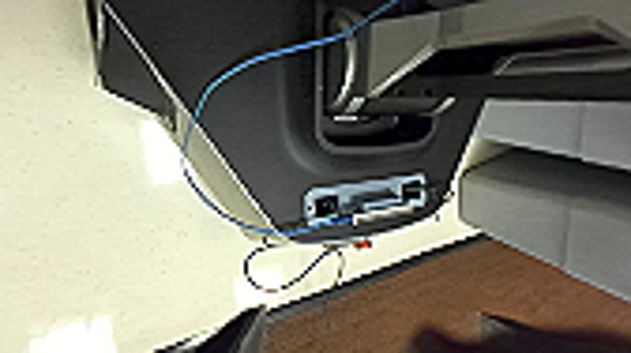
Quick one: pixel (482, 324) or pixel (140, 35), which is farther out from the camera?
Pixel (140, 35)
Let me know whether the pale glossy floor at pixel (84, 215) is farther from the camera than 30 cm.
Yes
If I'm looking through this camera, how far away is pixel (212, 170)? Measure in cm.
Around 46.7 cm
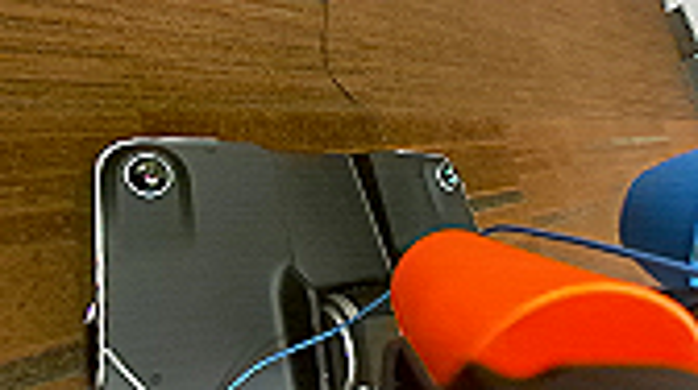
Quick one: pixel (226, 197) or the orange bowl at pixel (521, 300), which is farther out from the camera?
Pixel (226, 197)
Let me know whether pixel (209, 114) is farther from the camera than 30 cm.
Yes
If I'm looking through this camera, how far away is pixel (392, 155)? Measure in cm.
Around 72.5 cm
